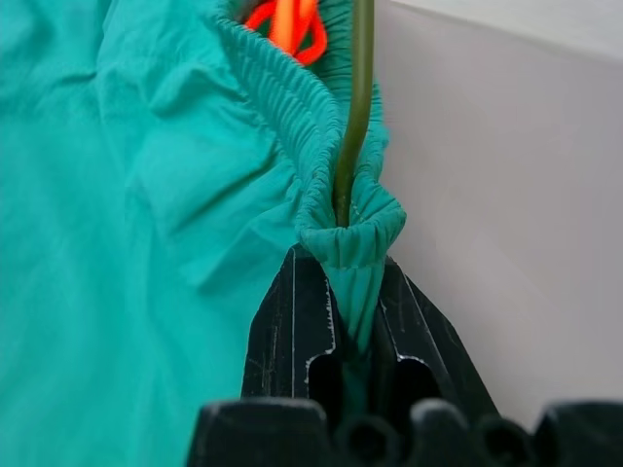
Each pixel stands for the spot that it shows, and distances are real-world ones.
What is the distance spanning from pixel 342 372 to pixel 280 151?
0.078m

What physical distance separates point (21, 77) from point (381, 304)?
0.208m

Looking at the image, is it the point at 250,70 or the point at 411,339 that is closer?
the point at 411,339

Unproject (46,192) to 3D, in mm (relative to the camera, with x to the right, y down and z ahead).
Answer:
(-113, -16, 165)

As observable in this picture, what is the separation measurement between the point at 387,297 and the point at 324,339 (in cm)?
1.5

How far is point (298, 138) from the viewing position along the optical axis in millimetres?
103

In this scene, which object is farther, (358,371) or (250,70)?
(250,70)

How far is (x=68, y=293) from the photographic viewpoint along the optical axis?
0.500 ft

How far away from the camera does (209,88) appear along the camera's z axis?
140 millimetres

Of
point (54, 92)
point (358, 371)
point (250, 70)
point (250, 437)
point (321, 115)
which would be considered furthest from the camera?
point (54, 92)

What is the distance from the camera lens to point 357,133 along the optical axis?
7.7cm

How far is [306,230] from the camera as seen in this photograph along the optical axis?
0.242 feet

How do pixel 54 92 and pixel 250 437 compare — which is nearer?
pixel 250 437

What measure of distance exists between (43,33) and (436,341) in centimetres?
22.7

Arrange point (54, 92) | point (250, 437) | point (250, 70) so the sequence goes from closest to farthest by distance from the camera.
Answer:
1. point (250, 437)
2. point (250, 70)
3. point (54, 92)

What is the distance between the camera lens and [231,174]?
0.124m

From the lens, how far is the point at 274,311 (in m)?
0.068

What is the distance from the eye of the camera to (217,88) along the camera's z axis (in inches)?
5.41

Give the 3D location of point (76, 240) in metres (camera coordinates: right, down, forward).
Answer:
(-0.096, 0.005, 0.159)

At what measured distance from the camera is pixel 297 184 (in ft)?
0.370

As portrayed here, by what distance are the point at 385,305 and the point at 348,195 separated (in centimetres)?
2.5

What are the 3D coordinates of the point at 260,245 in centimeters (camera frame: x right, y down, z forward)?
(-1.4, 0.5, 11.4)

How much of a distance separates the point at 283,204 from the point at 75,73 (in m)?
0.139
